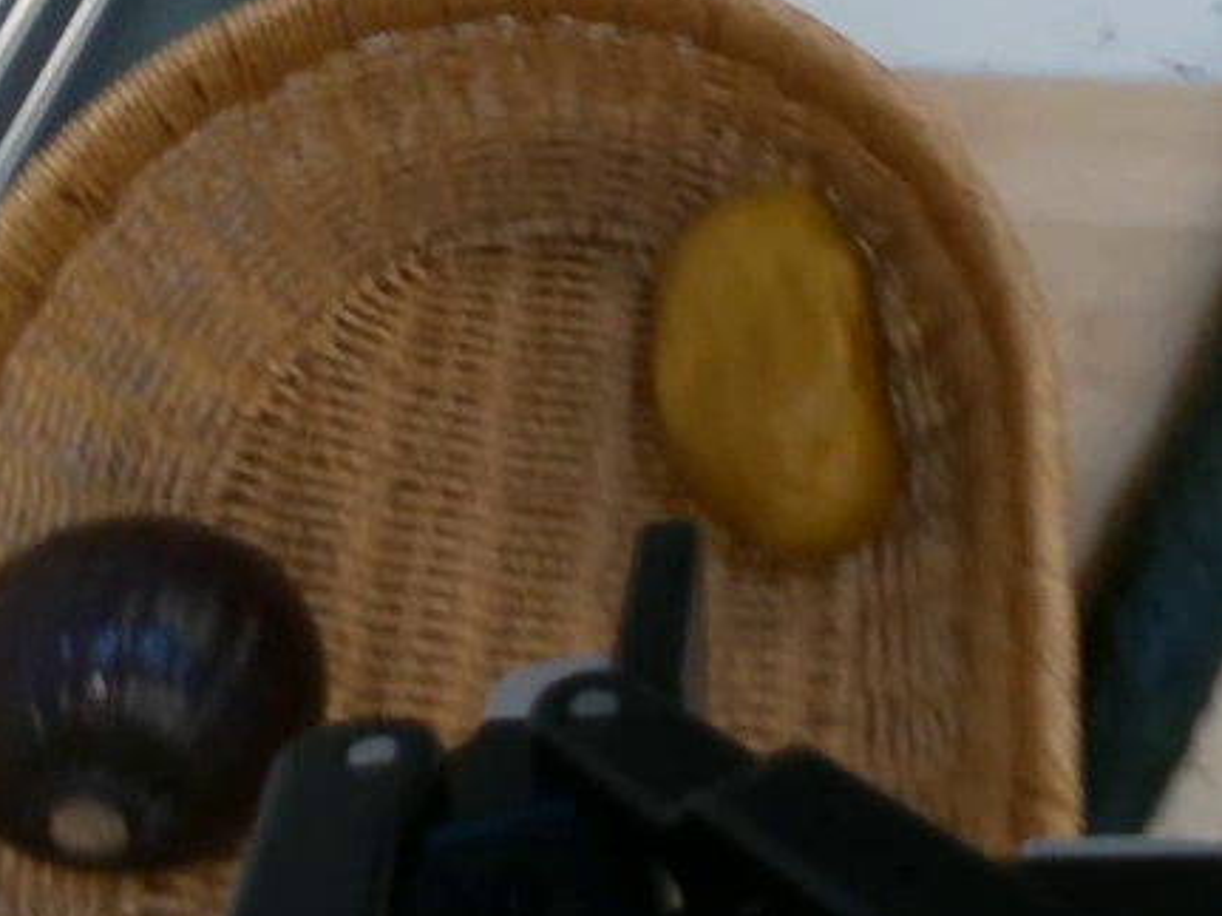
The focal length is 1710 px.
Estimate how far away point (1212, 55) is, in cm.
51.1
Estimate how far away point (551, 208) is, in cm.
47.6
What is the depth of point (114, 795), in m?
0.35
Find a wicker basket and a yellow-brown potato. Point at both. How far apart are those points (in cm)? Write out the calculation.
Wicker basket: pixel (313, 299), depth ≈ 46.8 cm
Yellow-brown potato: pixel (772, 406), depth ≈ 39.5 cm
Offset in the image plane ≈ 12.7 cm
Depth offset = 46.8 − 39.5 = 7.3 cm
Straight-line distance = √(offset in the image plane² + depth offset²) = √(12.7² + 7.3²) = 14.6 cm
